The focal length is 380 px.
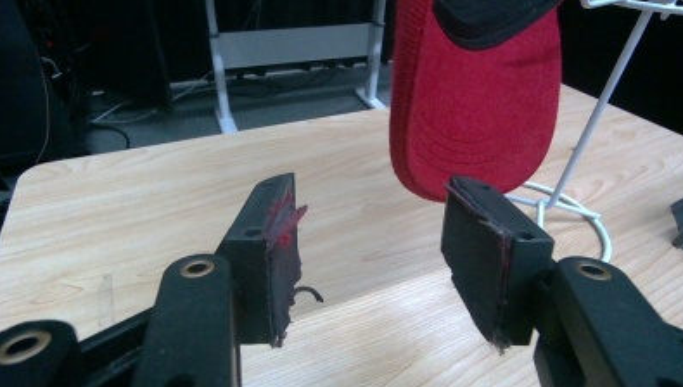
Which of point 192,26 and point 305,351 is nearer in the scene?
point 305,351

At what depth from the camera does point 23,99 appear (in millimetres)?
1150

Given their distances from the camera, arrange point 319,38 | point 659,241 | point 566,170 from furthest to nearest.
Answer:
point 319,38 > point 659,241 > point 566,170

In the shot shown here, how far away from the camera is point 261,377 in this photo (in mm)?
230

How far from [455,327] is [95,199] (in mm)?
336

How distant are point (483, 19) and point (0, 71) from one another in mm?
1445

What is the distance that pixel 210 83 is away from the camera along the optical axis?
6.487 feet

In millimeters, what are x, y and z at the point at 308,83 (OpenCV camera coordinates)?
(-188, -626, 2139)

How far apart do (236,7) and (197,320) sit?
1.941m

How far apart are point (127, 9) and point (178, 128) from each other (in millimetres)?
507

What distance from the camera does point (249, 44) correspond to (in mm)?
1593

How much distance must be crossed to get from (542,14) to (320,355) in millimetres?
235

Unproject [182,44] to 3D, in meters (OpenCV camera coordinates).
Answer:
(-0.799, -0.751, 1.866)

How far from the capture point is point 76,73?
1.548m

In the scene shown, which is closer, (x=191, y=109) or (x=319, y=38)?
(x=319, y=38)

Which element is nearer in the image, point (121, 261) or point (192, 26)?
point (121, 261)

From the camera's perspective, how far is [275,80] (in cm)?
215.4

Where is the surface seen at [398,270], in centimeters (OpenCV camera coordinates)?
(4.6, 6.2, 30.5)

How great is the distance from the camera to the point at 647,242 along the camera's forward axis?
34.8 cm

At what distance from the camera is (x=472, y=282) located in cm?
9.0

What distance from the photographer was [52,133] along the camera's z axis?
4.036ft

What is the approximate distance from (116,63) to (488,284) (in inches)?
71.81

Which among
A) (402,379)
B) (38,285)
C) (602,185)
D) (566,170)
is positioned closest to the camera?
(402,379)
